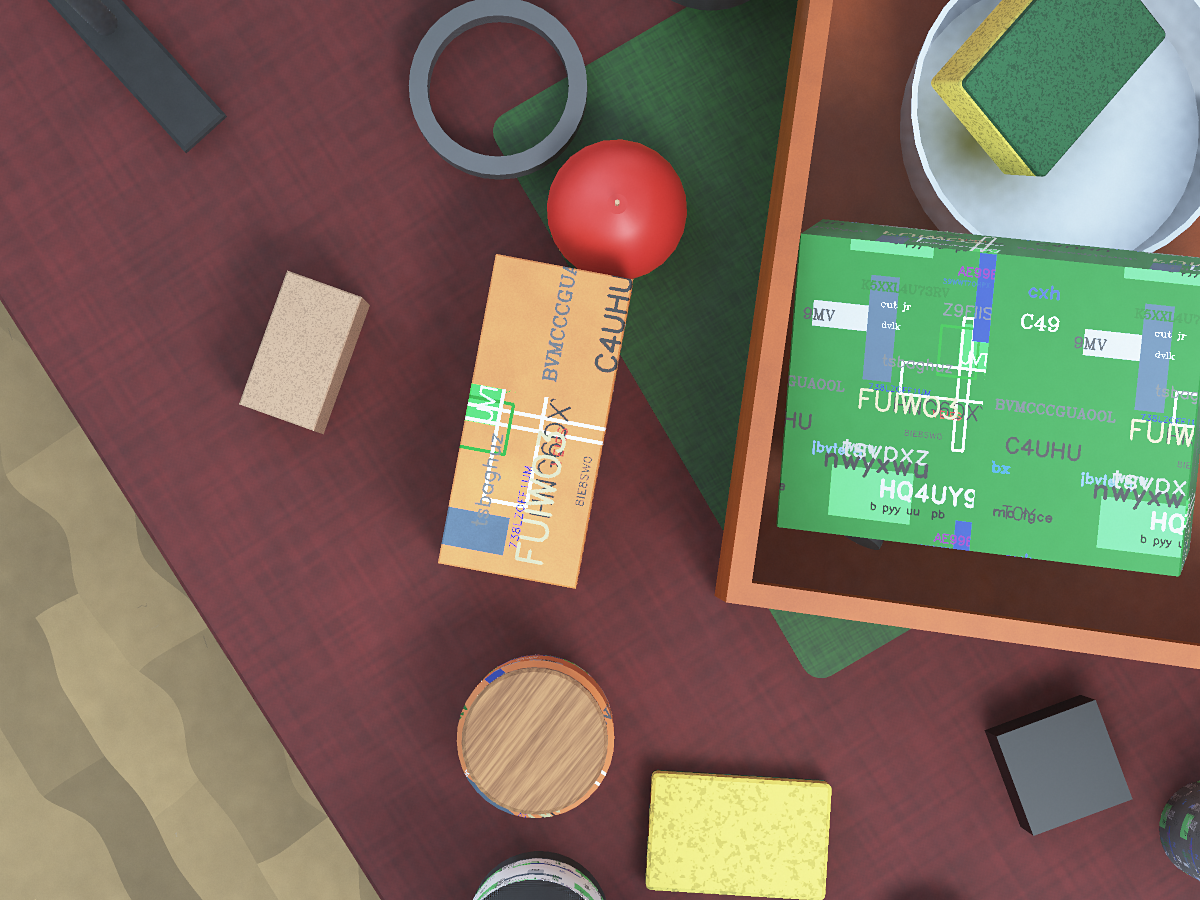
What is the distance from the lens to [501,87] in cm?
182.0

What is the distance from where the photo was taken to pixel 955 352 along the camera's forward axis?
164.6 centimetres

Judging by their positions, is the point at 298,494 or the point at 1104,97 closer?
the point at 1104,97

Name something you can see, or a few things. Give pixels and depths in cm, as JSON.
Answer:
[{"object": "box", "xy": [994, 396], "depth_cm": 164.5}]

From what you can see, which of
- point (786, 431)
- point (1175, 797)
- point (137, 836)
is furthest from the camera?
point (137, 836)

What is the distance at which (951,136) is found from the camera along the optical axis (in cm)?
181.2

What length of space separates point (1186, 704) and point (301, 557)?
0.486 m

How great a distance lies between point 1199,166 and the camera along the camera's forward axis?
179.5cm

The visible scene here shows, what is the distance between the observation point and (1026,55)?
1680mm

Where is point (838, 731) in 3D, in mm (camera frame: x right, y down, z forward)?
(129, 152, 1811)

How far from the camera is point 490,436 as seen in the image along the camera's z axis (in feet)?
5.652

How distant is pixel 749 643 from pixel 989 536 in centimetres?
20.0

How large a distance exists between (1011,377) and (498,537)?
27.8 centimetres

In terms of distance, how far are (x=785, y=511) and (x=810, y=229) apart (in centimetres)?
14.2

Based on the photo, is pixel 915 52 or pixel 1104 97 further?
pixel 915 52

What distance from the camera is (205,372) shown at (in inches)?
71.51

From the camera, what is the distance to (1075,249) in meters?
1.664

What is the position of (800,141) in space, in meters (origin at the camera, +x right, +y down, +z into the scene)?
(0.099, -0.152, 1.649)
